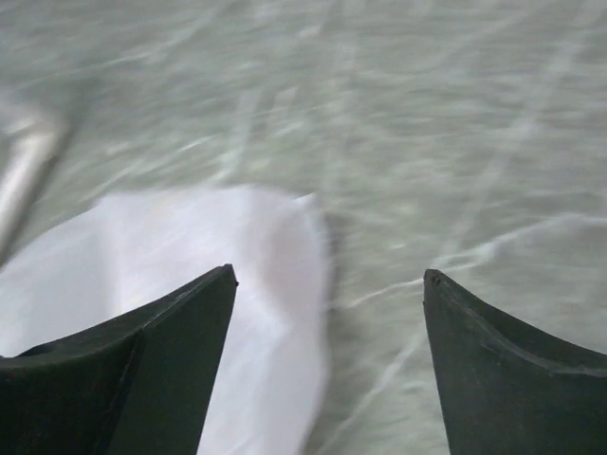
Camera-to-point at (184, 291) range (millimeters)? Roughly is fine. approx. 121 millimeters
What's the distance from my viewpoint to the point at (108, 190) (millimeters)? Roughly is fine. approx. 477 millimeters
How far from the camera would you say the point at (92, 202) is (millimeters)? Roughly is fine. approx. 479 millimeters
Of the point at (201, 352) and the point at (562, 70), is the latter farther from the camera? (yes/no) yes
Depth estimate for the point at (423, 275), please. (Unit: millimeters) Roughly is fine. approx. 347 millimeters
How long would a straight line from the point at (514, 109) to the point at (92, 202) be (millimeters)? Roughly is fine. approx. 449 millimeters
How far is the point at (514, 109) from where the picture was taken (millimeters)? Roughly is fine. approx. 354 millimeters
